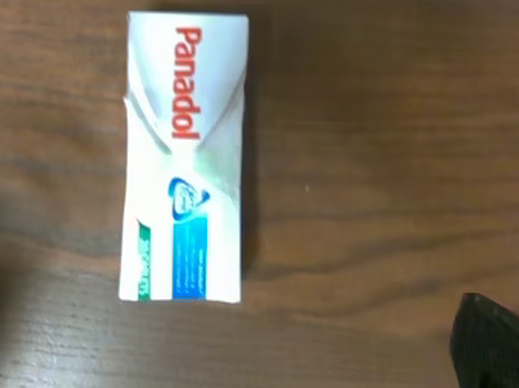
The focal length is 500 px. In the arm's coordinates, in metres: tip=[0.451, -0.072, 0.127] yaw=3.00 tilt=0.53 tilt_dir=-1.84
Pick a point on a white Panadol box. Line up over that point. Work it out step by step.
White Panadol box: at (185, 160)
Spot straight below the gripper: (192, 263)
Gap right in the picture ≈ -0.004 m
Gap up in the picture ≈ 0.041 m
Picture right, in the arm's axes = (cos(yaw), sin(yaw)) = (cos(3.00), sin(3.00)) = (-0.990, 0.141)
Picture up, in the arm's axes = (-sin(yaw), cos(yaw)) = (-0.141, -0.990)
Move = gap right × picture right + gap up × picture up = -0.004 × (-0.990, 0.141) + 0.041 × (-0.141, -0.990) = (-0.002, -0.041) m
Target = tip + move = (0.451, -0.072) + (-0.002, -0.041) = (0.449, -0.113) m
Length of the move = √((-0.002)² + (-0.041)²) = 0.041 m
Lined up already (within 0.02 m)? 0.041 ≥ 0.02, so no
